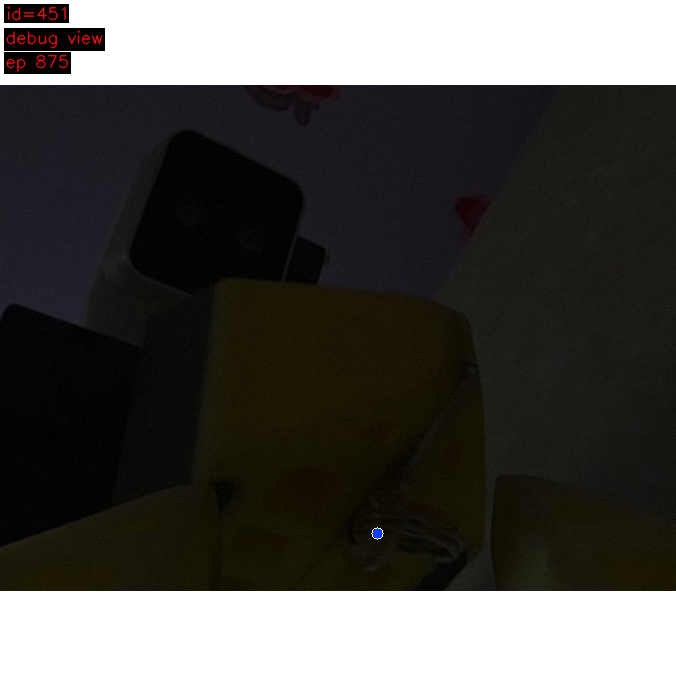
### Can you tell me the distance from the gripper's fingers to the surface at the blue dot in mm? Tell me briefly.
Around 11 mm to the surface at the blue dot.

